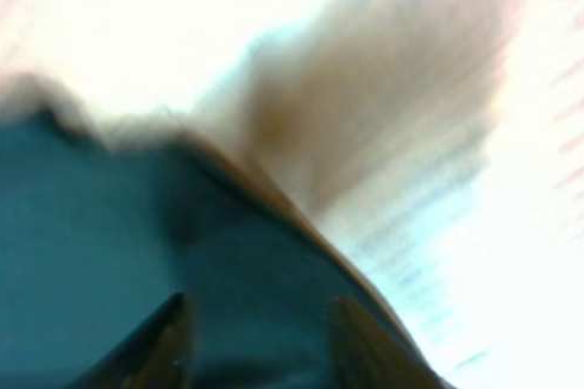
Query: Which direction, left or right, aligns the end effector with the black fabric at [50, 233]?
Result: left
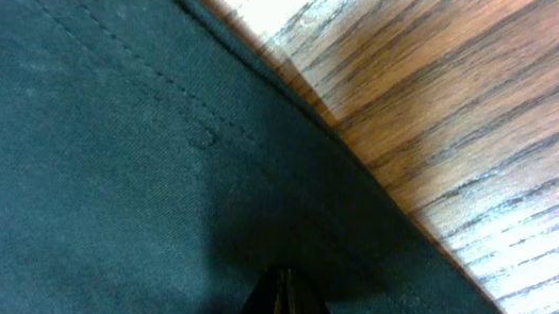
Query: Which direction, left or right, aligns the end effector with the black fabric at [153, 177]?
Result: left
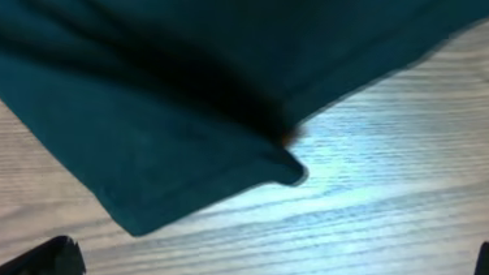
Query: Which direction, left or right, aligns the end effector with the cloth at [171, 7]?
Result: left
